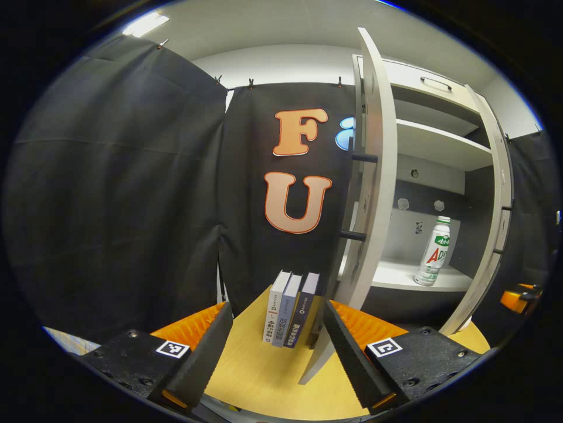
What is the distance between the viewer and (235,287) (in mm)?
968

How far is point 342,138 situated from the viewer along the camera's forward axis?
823mm

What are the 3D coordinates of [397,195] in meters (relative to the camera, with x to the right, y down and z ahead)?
(0.444, -0.072, 0.620)

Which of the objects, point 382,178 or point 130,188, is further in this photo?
point 130,188

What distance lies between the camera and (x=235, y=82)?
0.98 metres

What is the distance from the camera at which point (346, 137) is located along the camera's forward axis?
0.82m

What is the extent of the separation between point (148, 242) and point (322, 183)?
0.81 metres

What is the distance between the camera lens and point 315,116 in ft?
2.82

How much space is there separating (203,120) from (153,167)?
0.40m

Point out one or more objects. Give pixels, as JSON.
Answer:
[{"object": "cabinet", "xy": [433, 94]}, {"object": "wooden table", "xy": [268, 376]}]

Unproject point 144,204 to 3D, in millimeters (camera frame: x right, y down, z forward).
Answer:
(-524, -34, 580)

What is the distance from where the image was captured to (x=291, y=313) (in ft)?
1.43

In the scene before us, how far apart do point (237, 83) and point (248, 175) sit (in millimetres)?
800

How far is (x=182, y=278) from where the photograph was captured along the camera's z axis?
2.462ft

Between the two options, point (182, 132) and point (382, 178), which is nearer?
point (382, 178)

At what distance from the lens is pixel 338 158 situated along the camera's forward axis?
0.83 meters

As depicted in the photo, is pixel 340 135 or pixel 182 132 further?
pixel 340 135

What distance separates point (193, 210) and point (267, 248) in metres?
0.42
